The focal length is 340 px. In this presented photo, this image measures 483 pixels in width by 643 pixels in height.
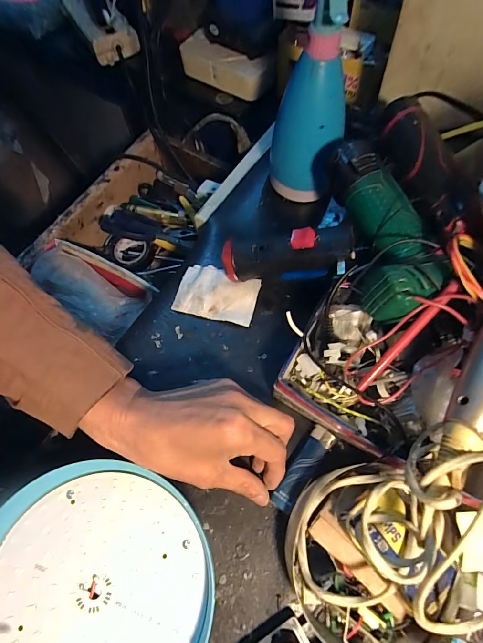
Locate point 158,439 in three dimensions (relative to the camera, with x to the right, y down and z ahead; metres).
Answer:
(-0.060, 0.089, 0.238)

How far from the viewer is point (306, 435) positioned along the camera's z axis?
0.302 metres

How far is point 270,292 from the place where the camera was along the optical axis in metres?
0.379

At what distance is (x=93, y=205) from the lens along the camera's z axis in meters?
0.575

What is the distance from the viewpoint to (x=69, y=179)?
36.25 inches

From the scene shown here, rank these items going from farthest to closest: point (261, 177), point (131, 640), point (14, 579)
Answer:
point (261, 177)
point (14, 579)
point (131, 640)

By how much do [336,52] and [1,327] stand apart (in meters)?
0.370

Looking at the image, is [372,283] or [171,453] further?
[372,283]

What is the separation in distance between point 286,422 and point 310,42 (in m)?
0.338

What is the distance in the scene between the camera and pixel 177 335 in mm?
369

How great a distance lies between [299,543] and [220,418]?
113 mm

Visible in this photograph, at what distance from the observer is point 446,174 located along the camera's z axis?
1.019 feet

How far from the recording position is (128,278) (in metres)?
0.505

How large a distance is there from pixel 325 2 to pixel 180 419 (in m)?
0.348

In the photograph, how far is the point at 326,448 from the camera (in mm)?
291

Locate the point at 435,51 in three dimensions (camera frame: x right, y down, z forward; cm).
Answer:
(18.7, -25.3, 35.4)

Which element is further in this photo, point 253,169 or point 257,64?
point 257,64

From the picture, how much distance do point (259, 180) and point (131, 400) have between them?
32.6 cm

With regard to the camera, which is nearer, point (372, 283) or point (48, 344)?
point (48, 344)

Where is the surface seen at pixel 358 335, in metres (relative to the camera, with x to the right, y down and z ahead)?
(0.109, 0.017, 0.308)

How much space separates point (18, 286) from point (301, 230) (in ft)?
0.767

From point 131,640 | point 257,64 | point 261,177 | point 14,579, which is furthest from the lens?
point 257,64

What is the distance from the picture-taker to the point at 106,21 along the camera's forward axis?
59.3 cm
